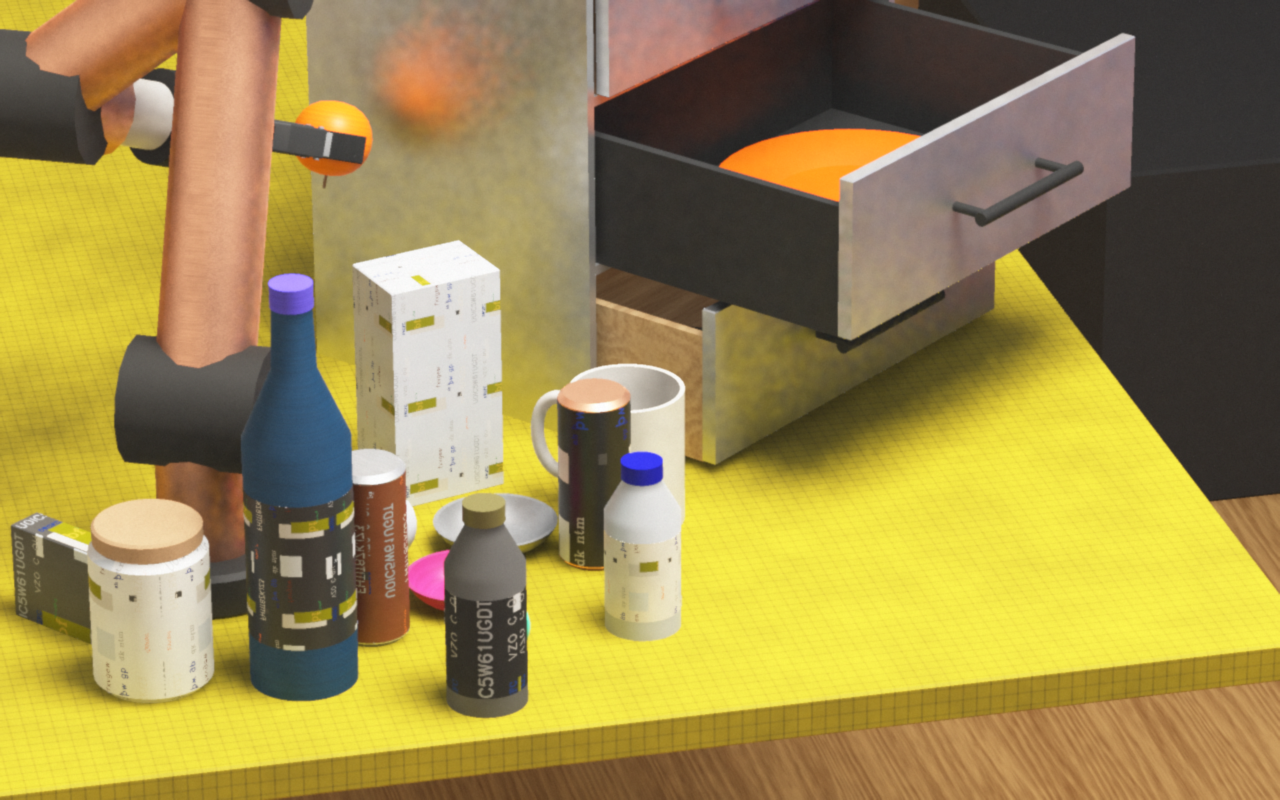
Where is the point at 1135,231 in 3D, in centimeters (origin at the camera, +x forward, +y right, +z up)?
(582.7, 52.5, 17.8)

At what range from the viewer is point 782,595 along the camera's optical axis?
13.029 feet

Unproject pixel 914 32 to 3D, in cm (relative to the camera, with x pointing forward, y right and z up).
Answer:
(435.4, 21.7, 29.1)

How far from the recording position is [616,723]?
3.80 m

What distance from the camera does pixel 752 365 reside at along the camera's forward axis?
4155mm

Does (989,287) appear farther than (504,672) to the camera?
Yes

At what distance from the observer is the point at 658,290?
4.45m

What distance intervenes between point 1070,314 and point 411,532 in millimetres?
2084

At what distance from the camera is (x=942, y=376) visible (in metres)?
4.32

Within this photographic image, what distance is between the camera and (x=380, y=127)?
423.5 cm

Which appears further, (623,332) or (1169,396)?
(1169,396)

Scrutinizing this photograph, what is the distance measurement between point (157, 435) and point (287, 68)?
107.8cm

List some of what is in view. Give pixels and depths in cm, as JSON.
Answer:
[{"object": "bottle", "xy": [642, 553], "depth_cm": 387.8}, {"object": "can", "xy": [589, 464], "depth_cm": 396.9}]

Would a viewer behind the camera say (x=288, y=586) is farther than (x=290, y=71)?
No

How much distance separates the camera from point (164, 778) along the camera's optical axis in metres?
3.73

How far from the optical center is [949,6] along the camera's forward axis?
633.1 cm

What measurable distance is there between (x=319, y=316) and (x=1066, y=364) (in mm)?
591

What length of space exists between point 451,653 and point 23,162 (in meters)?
1.08
